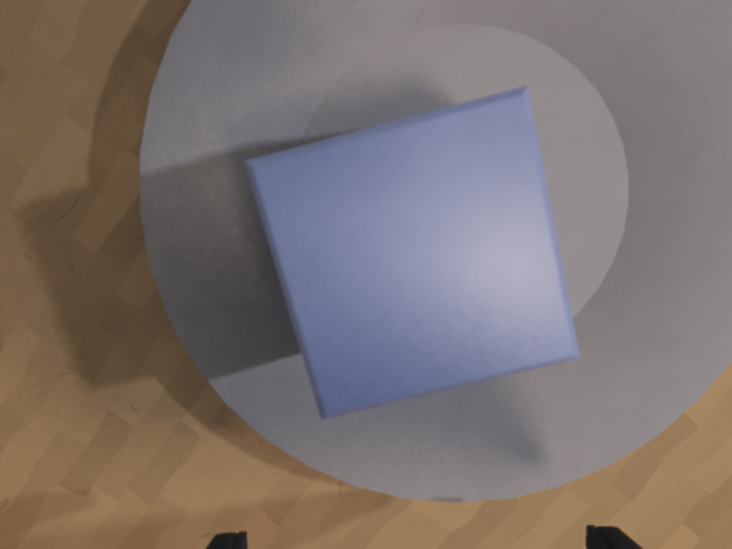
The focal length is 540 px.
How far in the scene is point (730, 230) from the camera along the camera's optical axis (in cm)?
12.8

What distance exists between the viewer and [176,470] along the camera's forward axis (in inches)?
6.10

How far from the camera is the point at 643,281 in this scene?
5.34 inches

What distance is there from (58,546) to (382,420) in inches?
4.21

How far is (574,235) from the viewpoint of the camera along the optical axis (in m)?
0.137

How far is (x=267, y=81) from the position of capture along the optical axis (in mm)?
124

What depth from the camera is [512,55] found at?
129 mm

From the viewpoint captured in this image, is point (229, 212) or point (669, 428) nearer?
point (229, 212)

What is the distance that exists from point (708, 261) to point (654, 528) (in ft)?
0.272

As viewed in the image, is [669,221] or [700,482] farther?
[700,482]

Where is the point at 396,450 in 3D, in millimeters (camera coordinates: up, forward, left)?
(-46, 139, -8)

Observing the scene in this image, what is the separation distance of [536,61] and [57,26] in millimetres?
117

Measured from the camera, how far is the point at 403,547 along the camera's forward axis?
6.28 inches

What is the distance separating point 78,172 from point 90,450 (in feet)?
0.257

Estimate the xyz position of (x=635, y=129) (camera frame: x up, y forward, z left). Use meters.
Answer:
(0.035, 0.131, -0.066)

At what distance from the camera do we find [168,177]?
4.92 inches
